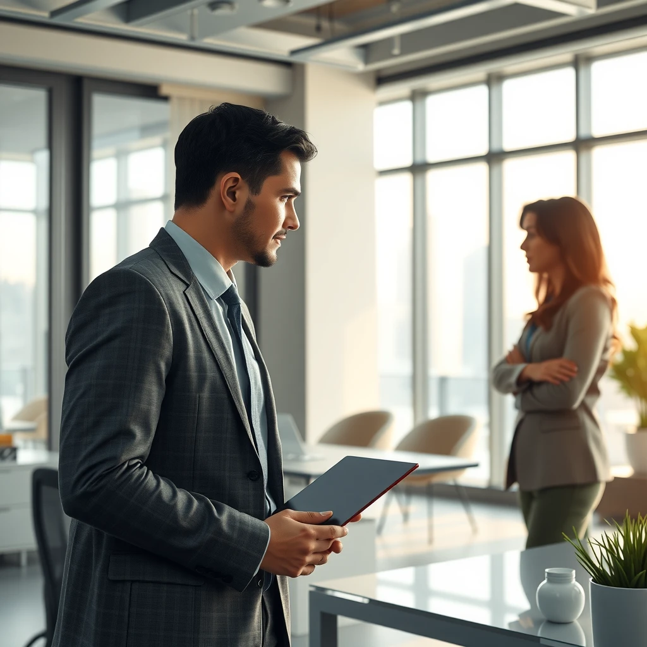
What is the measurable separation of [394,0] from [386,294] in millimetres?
2938

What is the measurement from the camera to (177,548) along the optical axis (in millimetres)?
1396

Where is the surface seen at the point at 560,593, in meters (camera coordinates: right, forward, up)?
(0.47, 1.90, -0.54)

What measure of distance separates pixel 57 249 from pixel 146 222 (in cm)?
78

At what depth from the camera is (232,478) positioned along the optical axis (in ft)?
4.91

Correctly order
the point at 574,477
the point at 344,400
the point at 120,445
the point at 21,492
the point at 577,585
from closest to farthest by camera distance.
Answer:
the point at 120,445
the point at 577,585
the point at 574,477
the point at 21,492
the point at 344,400

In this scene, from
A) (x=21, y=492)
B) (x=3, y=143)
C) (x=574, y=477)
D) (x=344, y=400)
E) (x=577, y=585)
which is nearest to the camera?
(x=577, y=585)

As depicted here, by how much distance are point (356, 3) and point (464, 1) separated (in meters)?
2.46

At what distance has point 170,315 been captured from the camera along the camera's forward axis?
146 centimetres

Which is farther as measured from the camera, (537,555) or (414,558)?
(414,558)

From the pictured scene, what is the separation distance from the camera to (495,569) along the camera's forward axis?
2.42 m

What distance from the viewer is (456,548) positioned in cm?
656

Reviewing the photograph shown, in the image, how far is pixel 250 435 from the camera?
1.51 meters

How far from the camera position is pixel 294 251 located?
823 centimetres

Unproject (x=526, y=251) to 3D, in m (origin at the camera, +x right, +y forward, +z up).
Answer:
(0.71, 3.34, 0.25)

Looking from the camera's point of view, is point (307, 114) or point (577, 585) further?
point (307, 114)

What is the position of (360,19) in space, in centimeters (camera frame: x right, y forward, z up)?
(32, 827, 263)

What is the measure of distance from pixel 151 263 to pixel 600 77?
690 cm

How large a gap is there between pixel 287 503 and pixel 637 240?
262 inches

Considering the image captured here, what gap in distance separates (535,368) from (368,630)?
2038mm

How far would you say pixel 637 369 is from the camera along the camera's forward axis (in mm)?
7113

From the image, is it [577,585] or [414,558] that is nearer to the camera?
[577,585]

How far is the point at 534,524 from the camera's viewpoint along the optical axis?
122 inches
